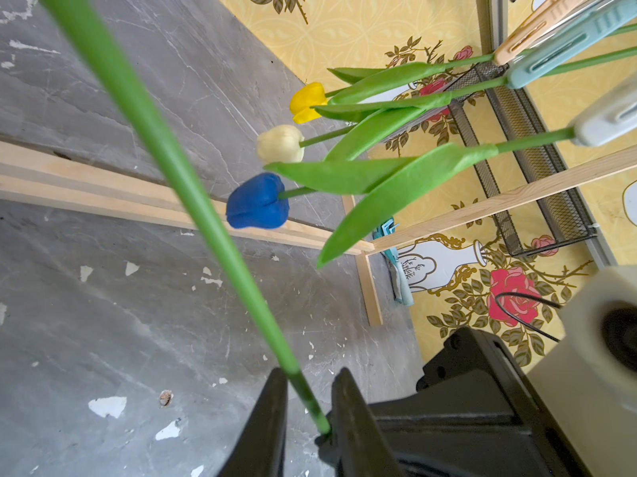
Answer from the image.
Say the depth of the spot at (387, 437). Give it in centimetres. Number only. 11.4
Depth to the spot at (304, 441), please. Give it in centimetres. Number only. 29.8
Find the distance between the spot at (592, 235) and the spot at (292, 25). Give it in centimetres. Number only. 72.5
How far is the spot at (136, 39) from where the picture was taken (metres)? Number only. 0.266
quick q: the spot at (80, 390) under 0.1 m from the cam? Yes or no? no
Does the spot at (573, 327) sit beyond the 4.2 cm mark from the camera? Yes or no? yes
